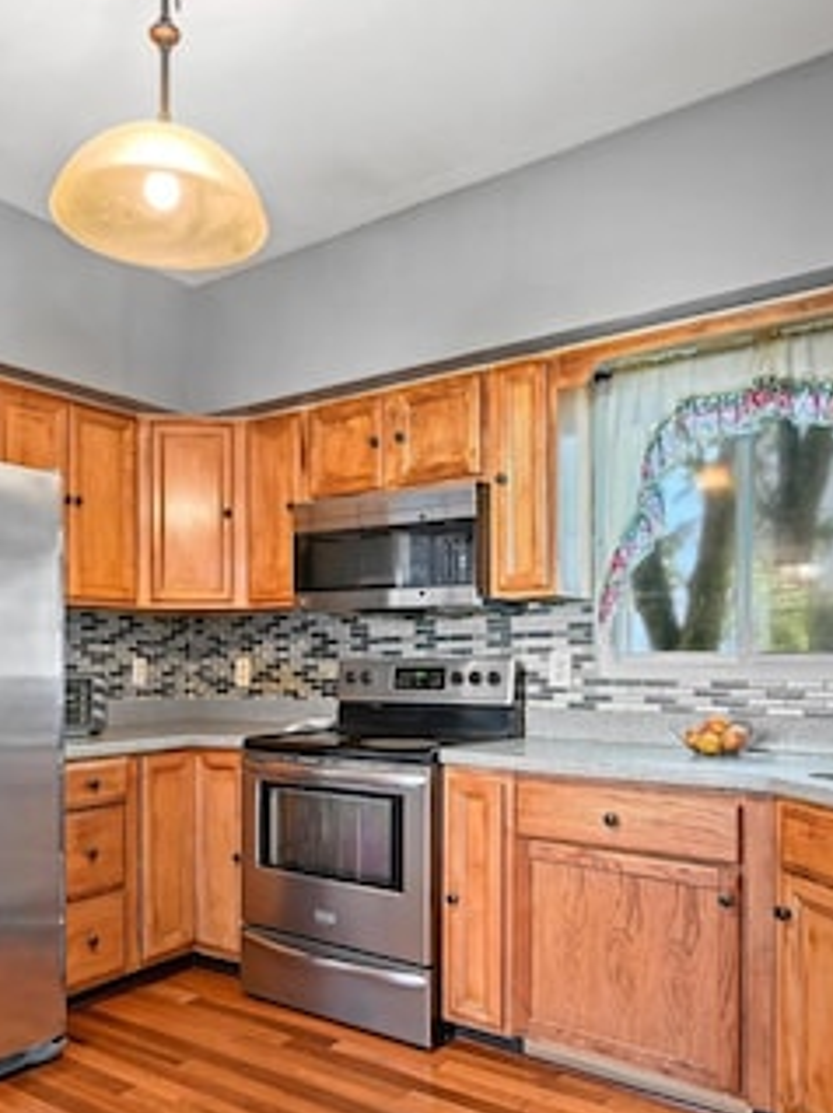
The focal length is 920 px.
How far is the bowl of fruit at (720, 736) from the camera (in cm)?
280.5
